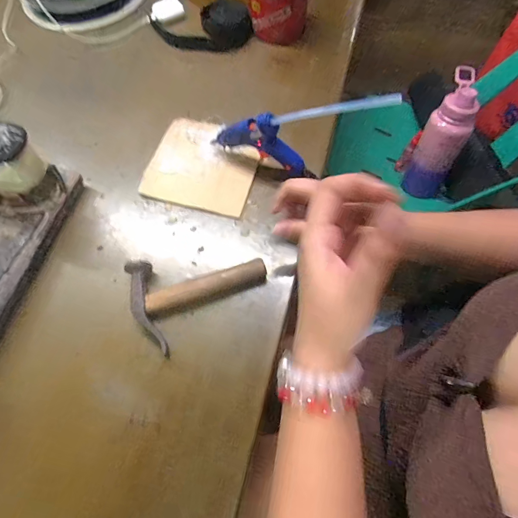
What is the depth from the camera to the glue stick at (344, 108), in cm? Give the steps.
Edge pixels: (271, 119), (402, 98)
Real size across the view ≈ 15.1 cm
Size in the image = √((402 − 271)² + (119 − 98)²) = 133 px
Focal length ≈ 350 px
Depth = focal length × real size ÷ size in the image = 350 × 15.1 ÷ 133 = 39.7 cm
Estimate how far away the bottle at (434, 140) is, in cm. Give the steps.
Edge pixels: (474, 68), (405, 193)
Real size across the view ≈ 31.4 cm
Size in the image = √((474 − 405)² + (193 − 68)²) = 143 px
Depth = focal length × real size ÷ size in the image = 350 × 31.4 ÷ 143 = 76.9 cm
